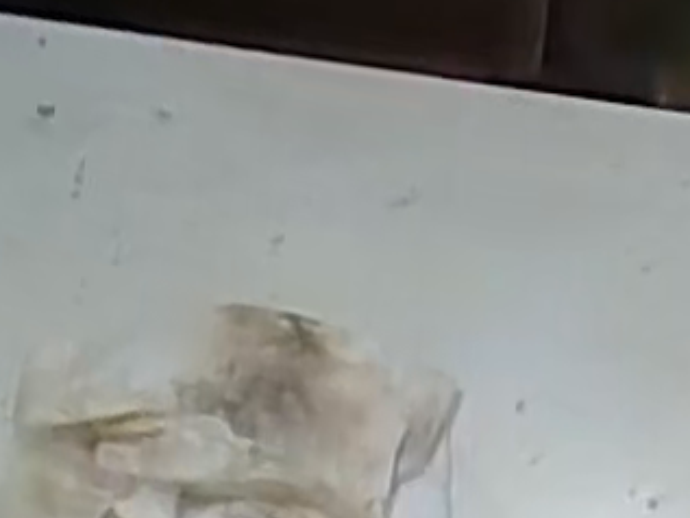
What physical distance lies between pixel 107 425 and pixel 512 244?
1.029 feet

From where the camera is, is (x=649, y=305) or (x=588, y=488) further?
(x=649, y=305)

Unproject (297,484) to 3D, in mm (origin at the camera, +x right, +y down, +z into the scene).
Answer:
(-19, 90, 591)

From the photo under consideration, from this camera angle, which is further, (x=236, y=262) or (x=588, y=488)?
(x=236, y=262)

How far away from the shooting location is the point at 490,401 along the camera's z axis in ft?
2.42

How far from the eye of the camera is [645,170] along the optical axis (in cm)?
94.0

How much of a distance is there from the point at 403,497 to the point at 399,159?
1.045ft

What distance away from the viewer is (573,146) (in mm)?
958

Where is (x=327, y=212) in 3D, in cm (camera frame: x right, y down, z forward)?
(-1.0, -2.8, 88.0)

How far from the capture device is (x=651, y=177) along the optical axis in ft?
3.05

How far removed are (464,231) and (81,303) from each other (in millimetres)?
231

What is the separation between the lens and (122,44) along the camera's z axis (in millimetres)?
1046

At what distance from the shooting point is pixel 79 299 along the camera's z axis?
0.82 metres

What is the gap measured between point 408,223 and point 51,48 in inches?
13.06

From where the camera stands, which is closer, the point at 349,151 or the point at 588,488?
the point at 588,488

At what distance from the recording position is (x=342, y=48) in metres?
2.21

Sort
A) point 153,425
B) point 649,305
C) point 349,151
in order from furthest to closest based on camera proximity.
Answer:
point 349,151 > point 649,305 > point 153,425

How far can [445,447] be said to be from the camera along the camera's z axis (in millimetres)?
709

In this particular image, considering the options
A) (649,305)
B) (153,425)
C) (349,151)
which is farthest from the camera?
(349,151)

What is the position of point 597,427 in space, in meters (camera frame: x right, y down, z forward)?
(0.123, 0.082, 0.718)

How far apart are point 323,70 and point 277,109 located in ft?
0.30

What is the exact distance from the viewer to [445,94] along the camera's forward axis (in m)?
1.00

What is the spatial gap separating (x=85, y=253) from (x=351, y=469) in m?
0.25
